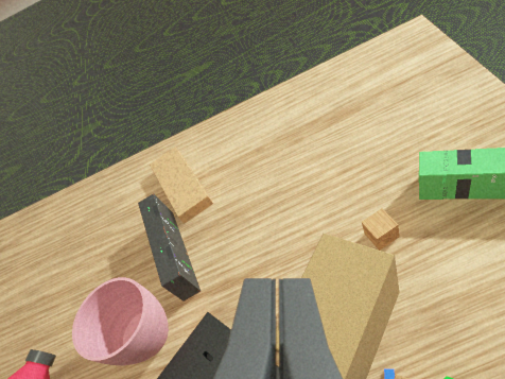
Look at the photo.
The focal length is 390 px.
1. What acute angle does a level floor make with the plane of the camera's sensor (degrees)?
42 deg
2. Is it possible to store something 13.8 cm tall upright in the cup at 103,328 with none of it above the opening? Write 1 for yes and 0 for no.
0
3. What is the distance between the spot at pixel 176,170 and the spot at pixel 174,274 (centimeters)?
19.8 cm
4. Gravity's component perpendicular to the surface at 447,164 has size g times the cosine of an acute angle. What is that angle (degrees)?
0 deg
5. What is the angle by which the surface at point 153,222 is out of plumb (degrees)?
90 deg
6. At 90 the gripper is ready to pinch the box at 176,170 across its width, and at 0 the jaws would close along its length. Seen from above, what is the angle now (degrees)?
59 deg
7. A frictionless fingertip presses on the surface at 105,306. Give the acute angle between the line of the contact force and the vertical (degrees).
84 deg
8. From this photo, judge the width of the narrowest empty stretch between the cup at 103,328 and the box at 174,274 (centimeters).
1.4 cm
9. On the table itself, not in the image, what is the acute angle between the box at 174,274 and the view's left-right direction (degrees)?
67 deg
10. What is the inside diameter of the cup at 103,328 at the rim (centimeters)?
8.3 cm
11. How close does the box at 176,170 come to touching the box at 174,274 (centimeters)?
0.7 cm
